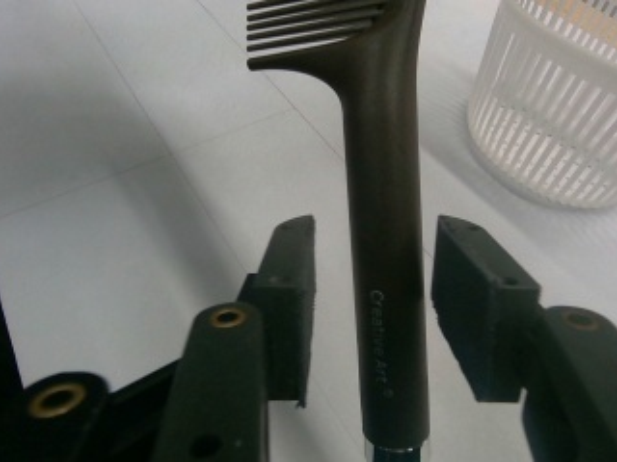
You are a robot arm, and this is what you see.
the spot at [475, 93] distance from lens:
27.4 cm
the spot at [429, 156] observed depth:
28.0 cm
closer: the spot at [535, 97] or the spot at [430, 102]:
The spot at [535, 97]
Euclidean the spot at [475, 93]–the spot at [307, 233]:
22.8 cm
